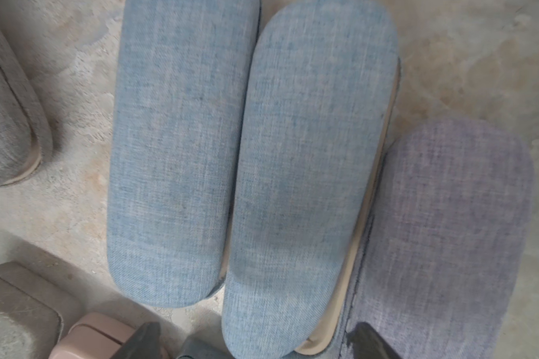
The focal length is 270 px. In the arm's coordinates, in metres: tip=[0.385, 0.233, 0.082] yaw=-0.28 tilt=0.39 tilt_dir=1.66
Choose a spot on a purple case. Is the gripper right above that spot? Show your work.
Purple case: at (441, 250)
Spot straight below the gripper: (264, 290)
Gap right in the image ≈ 0.072 m
Gap up in the image ≈ 0.023 m
Image right, in the arm's axes = (cos(yaw), sin(yaw)) = (cos(-0.28), sin(-0.28)) = (0.961, -0.276)
Image up, in the arm's axes = (-sin(yaw), cos(yaw)) = (0.276, 0.961)
Move = gap right · image right + gap up · image up = 0.072 · (0.961, -0.276) + 0.023 · (0.276, 0.961) = (0.076, 0.002) m
Target = tip + move = (0.385, 0.233) + (0.076, 0.002) = (0.461, 0.235) m
Length of the move = √(0.076² + 0.002²) = 0.076 m
Lined up (within 0.02 m)? 0.076 ≥ 0.02, so no
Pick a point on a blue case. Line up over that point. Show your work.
Blue case: at (181, 126)
Spot straight below the gripper: (264, 290)
Gap right in the image ≈ -0.038 m
Gap up in the image ≈ 0.070 m
Image right, in the arm's axes = (cos(yaw), sin(yaw)) = (cos(-0.28), sin(-0.28)) = (0.961, -0.276)
Image up, in the arm's axes = (-sin(yaw), cos(yaw)) = (0.276, 0.961)
Move = gap right · image right + gap up · image up = -0.038 · (0.961, -0.276) + 0.070 · (0.276, 0.961) = (-0.017, 0.078) m
Target = tip + move = (0.385, 0.233) + (-0.017, 0.078) = (0.368, 0.311) m
Length of the move = √((-0.017)² + 0.078²) = 0.080 m
Lined up already (within 0.02 m)? 0.080 ≥ 0.02, so no
